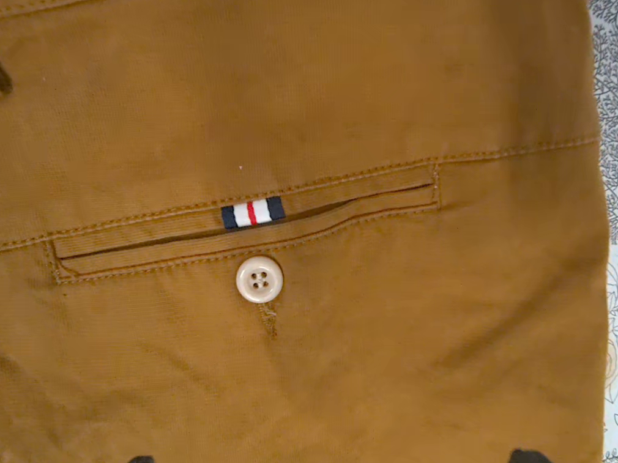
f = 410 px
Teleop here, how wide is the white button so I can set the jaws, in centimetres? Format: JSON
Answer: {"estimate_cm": 1.6}
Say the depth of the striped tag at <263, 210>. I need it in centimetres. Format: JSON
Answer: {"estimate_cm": 14.7}
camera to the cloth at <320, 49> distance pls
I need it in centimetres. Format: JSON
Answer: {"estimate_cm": 13.5}
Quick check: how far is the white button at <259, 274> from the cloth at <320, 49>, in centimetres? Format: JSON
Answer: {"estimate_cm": 7.5}
